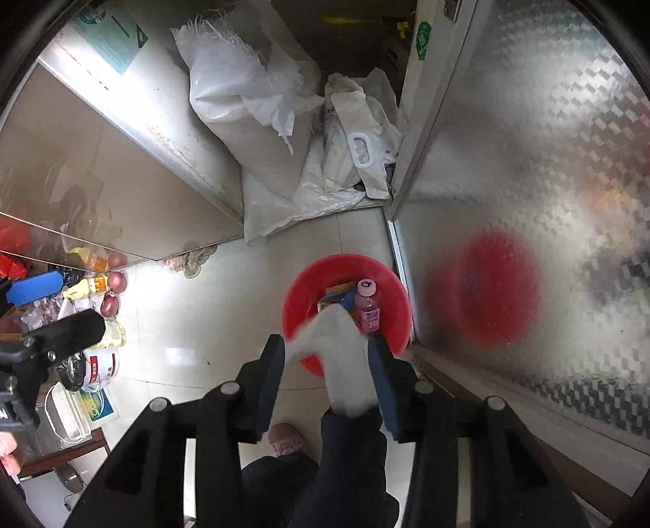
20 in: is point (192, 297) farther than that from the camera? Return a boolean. True
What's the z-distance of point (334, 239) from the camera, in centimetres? Maybe 68.5 cm.
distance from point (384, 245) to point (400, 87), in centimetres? Estimated: 43.1 cm.
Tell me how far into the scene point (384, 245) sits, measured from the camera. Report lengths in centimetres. 67.0 cm, roughly.
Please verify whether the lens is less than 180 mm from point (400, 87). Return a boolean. False
